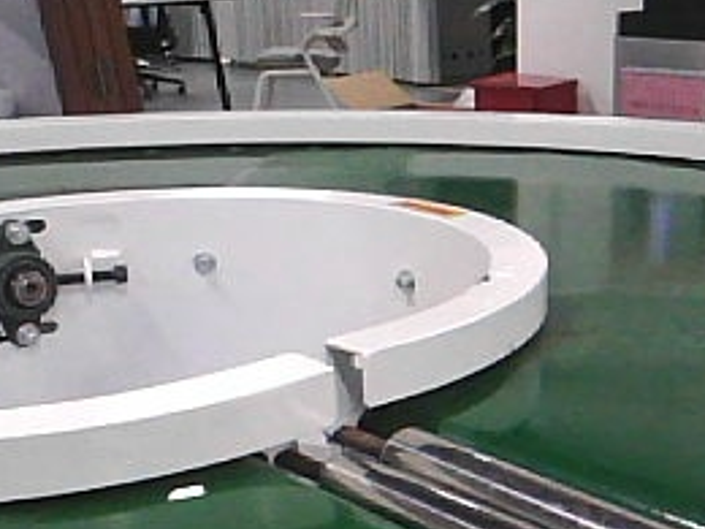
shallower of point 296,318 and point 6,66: Point 296,318
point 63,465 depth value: 635 mm
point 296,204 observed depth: 1163 mm
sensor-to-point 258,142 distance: 1740 mm
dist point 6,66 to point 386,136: 835 mm
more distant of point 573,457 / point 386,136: Point 386,136
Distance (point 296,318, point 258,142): 622 mm
